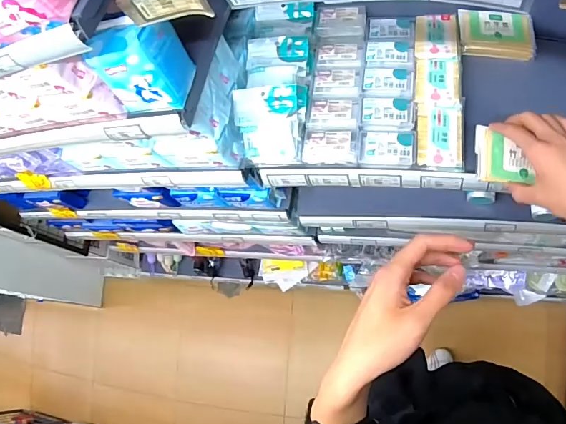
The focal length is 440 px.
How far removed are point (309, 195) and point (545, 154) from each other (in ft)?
1.864

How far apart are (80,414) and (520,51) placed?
7.227 feet

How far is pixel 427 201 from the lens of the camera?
820 mm

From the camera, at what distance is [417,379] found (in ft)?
1.909

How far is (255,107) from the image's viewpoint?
65.0 cm

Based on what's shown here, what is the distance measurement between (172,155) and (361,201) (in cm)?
38.9

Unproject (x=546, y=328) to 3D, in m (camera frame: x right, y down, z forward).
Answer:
(0.947, 0.400, 1.352)

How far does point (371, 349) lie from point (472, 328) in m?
1.246

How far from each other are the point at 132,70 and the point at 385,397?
53.2cm

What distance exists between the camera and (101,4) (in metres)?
0.368

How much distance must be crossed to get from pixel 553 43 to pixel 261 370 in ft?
5.010

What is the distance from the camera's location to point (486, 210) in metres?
0.780

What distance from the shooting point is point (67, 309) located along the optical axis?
1.902 m

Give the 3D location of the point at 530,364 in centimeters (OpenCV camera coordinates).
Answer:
(91.2, 55.0, 138.4)

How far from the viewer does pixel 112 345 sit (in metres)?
1.843

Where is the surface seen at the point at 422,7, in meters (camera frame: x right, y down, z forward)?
(0.213, -0.345, 0.651)

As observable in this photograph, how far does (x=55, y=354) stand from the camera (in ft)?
6.397

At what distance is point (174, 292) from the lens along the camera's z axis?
1.766 meters
